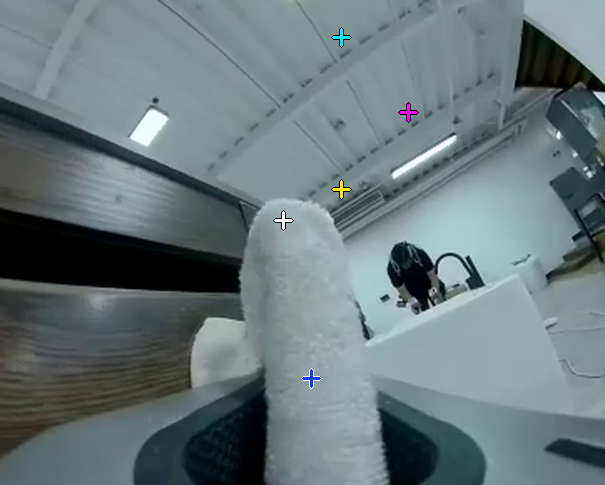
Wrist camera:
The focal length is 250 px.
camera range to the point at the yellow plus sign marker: 428cm
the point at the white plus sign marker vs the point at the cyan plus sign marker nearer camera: the point at the white plus sign marker
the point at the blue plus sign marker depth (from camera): 5cm
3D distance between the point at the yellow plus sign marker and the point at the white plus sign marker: 437cm
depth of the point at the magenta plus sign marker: 335cm
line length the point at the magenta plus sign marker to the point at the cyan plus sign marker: 168cm
